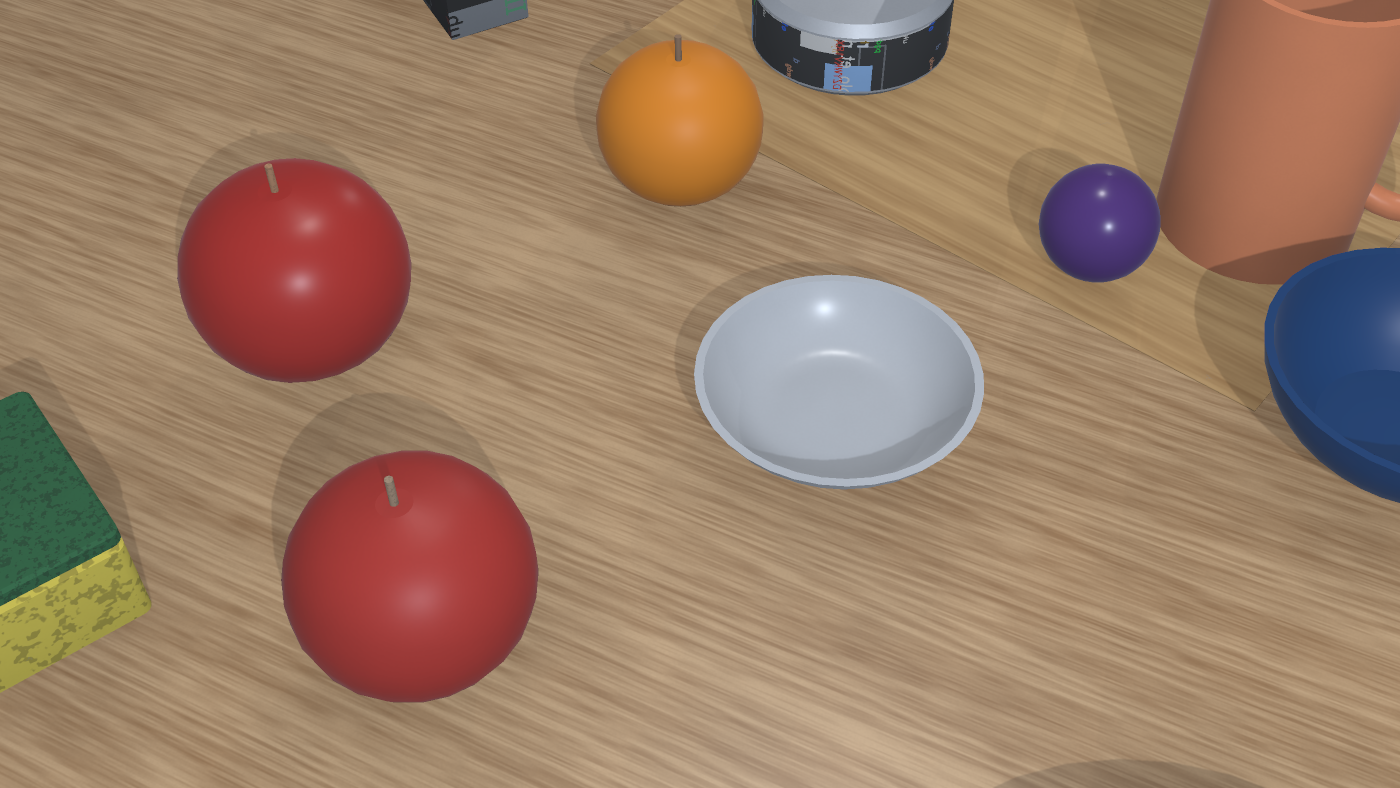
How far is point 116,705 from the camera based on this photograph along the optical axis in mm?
462

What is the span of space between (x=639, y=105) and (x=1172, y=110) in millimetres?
231

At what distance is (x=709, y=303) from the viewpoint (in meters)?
0.574

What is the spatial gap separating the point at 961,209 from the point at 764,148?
0.084 meters

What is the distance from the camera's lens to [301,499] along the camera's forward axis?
1.685 ft

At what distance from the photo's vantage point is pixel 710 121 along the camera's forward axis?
569 mm

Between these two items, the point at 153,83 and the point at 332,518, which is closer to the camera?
the point at 332,518

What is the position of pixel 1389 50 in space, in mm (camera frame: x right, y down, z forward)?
(221, -110, 504)

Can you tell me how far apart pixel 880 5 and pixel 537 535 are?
276 mm

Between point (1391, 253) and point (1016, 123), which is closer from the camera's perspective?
point (1391, 253)

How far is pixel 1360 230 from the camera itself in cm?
59.8

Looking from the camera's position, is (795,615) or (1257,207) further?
(1257,207)

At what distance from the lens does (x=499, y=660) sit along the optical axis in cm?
44.3

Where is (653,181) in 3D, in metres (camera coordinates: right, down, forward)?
(-0.017, -0.079, 0.580)

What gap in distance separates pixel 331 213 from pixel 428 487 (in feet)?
0.398

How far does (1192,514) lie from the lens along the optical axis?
50.7 cm

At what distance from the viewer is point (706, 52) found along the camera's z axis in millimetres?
582
